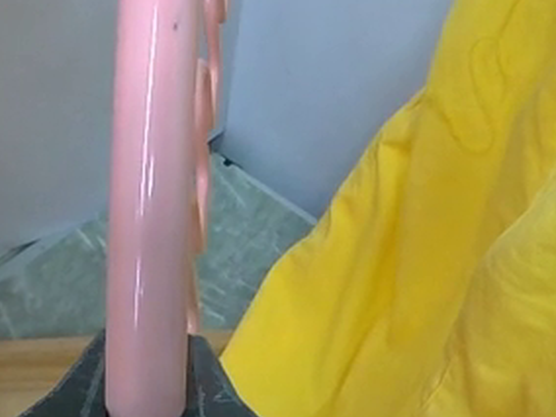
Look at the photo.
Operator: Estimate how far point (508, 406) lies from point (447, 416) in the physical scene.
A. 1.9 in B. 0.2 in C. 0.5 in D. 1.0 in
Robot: A.
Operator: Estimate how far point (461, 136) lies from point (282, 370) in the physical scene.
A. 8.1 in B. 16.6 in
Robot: A.
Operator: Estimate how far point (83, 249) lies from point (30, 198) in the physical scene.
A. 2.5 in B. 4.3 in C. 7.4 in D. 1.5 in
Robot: A.
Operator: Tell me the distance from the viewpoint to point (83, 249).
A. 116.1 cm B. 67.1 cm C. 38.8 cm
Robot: B.
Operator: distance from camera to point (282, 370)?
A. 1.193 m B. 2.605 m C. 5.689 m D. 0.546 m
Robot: D.
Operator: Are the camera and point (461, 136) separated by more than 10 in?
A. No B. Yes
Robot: B.
